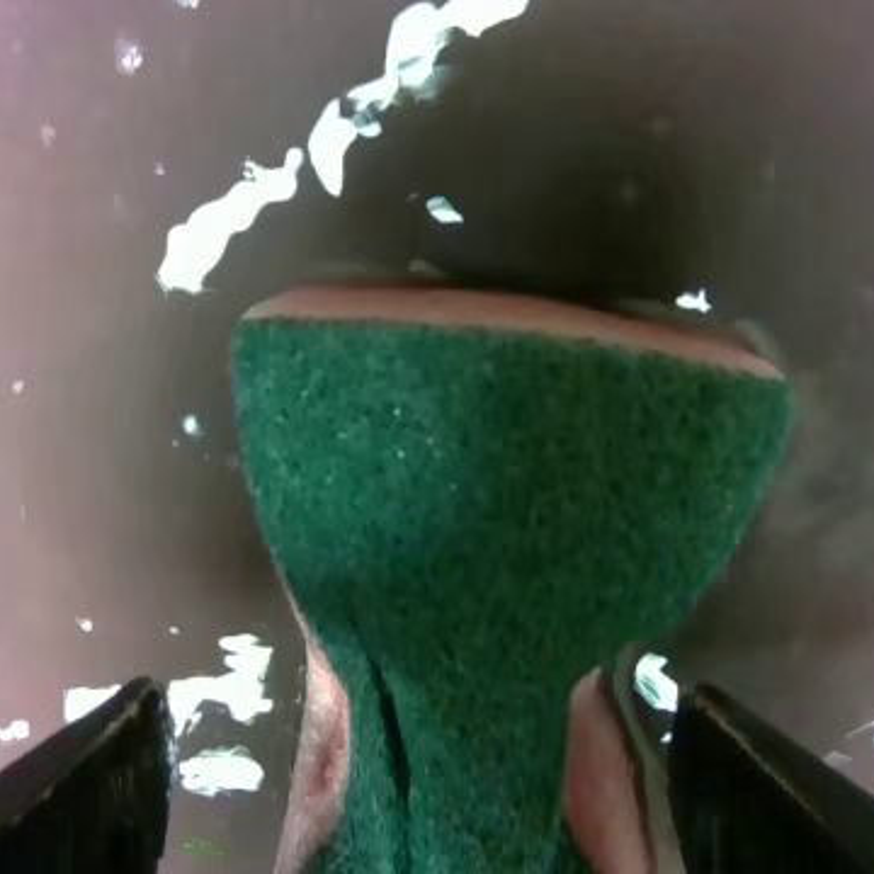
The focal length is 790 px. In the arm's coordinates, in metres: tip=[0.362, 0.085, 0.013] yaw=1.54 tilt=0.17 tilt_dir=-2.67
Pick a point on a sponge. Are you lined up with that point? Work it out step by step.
Sponge: pixel (513, 447)
Spot straight below the gripper: (416, 722)
Error right in the picture ≈ 0.011 m
Error up in the picture ≈ 0.037 m
Picture right, in the arm's axes = (cos(yaw), sin(yaw)) = (cos(1.54), sin(1.54)) = (0.031, 1.000)
Picture up, in the arm's axes = (-sin(yaw), cos(yaw)) = (-1.000, 0.031)
Move = error right * picture right + error up * picture up = 0.011 * (0.031, 1.000) + 0.037 * (-1.000, 0.031) = (-0.037, 0.012) m
Target = tip + move = (0.362, 0.085) + (-0.037, 0.012) = (0.325, 0.097) m
Length of the move = sqrt((-0.037)^2 + 0.012^2) = 0.039 m
Lined up (within 0.02 m)? 0.039 >= 0.02, so no
